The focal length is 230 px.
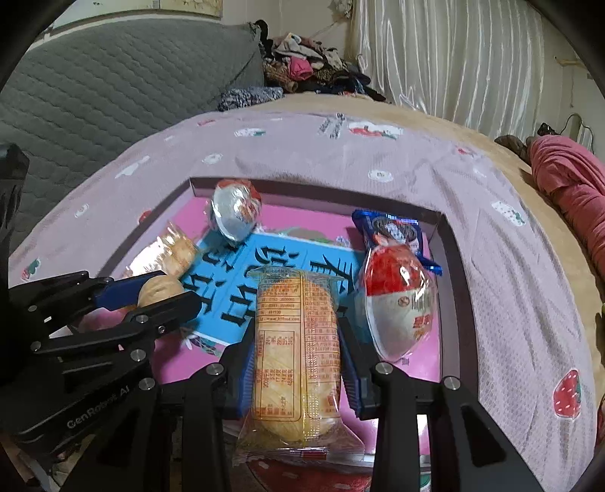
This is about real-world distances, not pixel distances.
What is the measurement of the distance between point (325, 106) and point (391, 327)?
37.42 inches

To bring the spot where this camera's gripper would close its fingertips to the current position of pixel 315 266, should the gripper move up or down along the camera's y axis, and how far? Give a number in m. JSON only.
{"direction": "up", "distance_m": 0.035}

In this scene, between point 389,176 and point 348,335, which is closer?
point 348,335

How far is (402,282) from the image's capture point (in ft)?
0.394

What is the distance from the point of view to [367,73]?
1.538 m

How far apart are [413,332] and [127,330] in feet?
0.484

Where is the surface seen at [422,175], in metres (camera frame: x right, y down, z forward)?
(0.184, -0.135, 0.299)

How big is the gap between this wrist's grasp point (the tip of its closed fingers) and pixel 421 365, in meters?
0.088

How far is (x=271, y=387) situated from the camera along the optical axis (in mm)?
84

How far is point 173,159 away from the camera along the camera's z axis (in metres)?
0.370

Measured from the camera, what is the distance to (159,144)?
1.443 feet

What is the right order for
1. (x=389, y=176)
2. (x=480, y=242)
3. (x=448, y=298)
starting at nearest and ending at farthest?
(x=448, y=298), (x=480, y=242), (x=389, y=176)

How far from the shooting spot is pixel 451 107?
4.974 feet

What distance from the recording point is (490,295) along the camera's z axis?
0.166 metres

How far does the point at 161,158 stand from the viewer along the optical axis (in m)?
0.379

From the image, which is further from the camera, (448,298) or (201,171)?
(201,171)

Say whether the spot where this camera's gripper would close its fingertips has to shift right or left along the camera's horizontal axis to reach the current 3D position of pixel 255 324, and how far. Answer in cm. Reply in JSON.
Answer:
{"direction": "left", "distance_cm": 2.2}

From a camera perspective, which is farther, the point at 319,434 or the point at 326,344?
the point at 326,344

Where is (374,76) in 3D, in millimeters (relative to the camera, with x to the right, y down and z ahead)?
(674, -1719, 1530)

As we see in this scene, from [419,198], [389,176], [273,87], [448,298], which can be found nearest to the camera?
[448,298]

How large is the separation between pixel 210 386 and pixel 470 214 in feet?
1.089

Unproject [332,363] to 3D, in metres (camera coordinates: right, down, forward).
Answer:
(0.014, 0.042, 0.091)

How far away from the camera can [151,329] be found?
0.307 feet

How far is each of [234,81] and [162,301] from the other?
128.6cm

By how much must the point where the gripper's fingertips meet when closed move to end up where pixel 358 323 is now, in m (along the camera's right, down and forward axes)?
(0.035, 0.000, 0.008)

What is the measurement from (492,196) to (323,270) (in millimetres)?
354

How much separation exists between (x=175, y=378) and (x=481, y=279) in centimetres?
27.8
